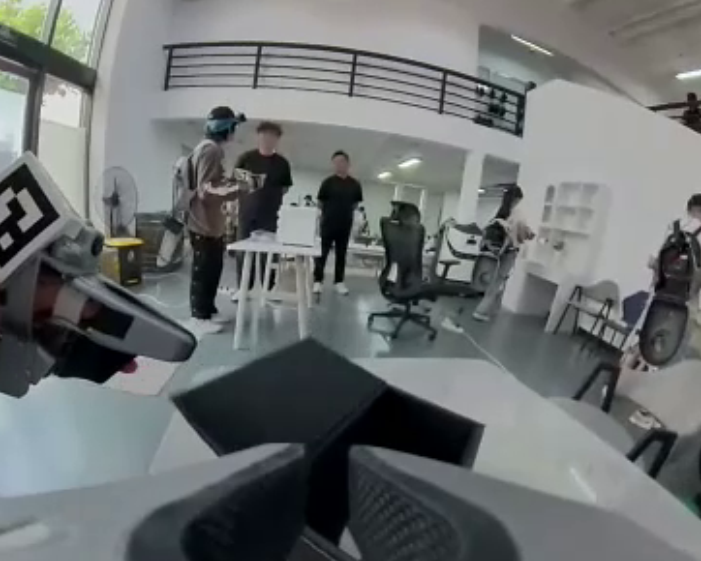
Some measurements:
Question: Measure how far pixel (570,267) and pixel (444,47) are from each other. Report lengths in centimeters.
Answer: 413.1 cm

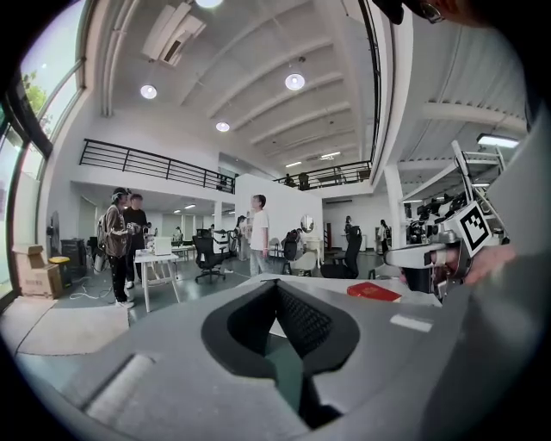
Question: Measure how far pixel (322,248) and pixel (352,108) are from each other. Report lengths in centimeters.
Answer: 580.4 cm

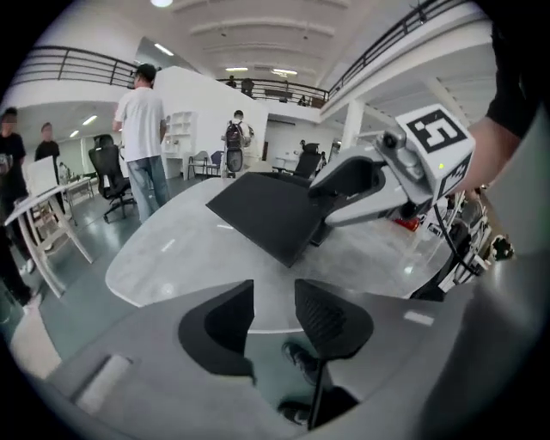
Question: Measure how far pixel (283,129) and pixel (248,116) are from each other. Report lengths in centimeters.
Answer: 230.0 cm

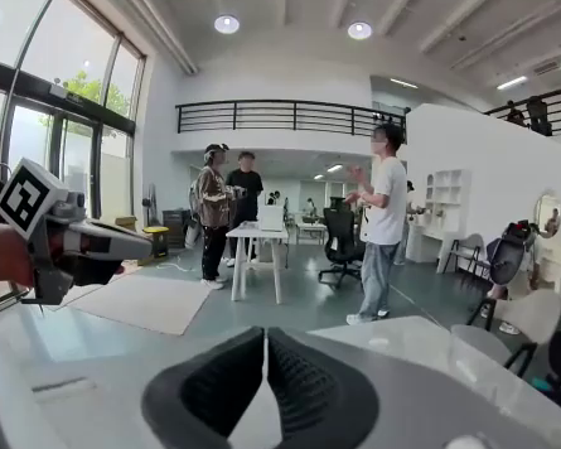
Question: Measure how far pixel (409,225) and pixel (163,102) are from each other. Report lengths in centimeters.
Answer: 617.5 cm

